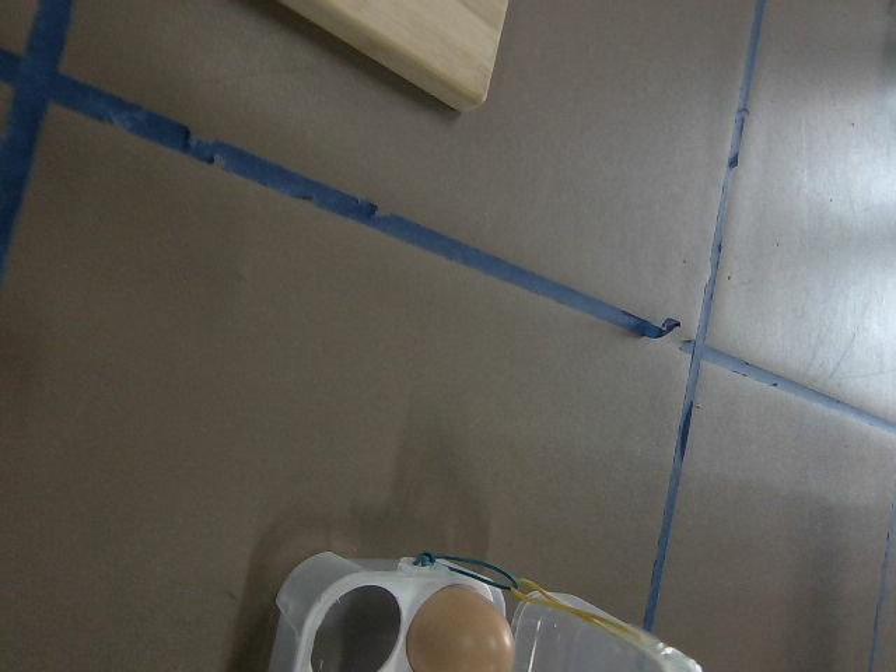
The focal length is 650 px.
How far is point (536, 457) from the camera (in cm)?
36.1
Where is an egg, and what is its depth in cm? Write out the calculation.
Location: (458, 633)
Edge pixels: (409, 628), (508, 628)
Span in pixels = 508 - 409 = 99 px
Actual span ~ 4.2 cm
Depth = focal length * actual span / span in pixels = 650 * 4.2 / 99 = 27.6 cm
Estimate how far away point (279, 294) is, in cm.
26.5
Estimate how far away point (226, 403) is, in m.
0.255
